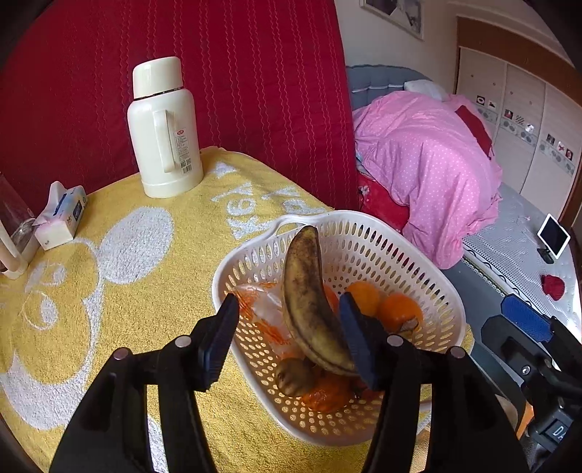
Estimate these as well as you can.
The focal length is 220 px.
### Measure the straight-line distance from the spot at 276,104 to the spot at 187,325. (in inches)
33.9 inches

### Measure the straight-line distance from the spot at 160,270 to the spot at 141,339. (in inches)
3.5 inches

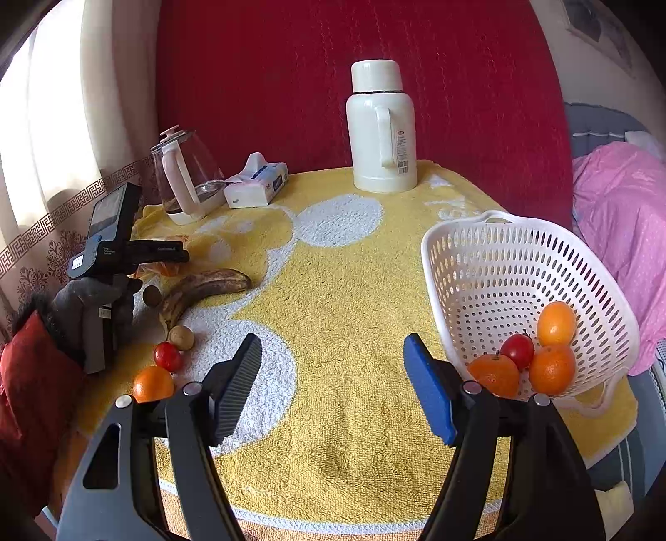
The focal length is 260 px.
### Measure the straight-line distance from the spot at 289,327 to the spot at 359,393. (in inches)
3.5 inches

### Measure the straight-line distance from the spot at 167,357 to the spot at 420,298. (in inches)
9.4 inches

